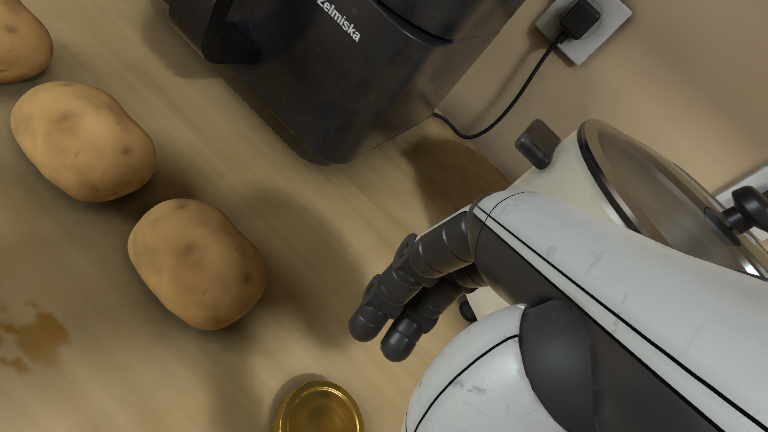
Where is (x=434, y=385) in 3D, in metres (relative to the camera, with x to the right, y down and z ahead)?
(0.013, 0.043, 0.107)

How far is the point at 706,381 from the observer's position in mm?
68

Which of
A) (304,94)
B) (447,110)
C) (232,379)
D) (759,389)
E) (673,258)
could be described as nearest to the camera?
(759,389)

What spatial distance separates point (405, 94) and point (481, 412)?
31.3 centimetres

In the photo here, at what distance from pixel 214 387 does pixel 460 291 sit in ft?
0.520

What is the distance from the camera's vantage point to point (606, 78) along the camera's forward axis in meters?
0.572

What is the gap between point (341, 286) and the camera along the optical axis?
353mm

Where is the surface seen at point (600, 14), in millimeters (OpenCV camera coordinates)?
(269, -250, 523)

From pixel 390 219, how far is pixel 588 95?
1.181 ft

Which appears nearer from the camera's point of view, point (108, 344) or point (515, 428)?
point (515, 428)

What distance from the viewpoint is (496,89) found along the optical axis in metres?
0.645

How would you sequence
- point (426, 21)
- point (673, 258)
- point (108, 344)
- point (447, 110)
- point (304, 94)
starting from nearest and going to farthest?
point (673, 258) → point (108, 344) → point (426, 21) → point (304, 94) → point (447, 110)

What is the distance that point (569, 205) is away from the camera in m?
0.132

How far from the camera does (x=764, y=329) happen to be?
69mm

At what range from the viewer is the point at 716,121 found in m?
0.534

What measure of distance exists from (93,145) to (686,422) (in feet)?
0.965

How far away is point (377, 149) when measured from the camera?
0.509m

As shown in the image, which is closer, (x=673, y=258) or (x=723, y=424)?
(x=723, y=424)

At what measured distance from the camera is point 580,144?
13.83 inches

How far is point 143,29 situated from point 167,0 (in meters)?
0.036

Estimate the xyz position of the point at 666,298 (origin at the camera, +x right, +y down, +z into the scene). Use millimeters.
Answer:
(54, 16, 81)

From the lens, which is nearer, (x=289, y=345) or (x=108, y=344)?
(x=108, y=344)

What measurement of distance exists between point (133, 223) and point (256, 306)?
0.328 feet
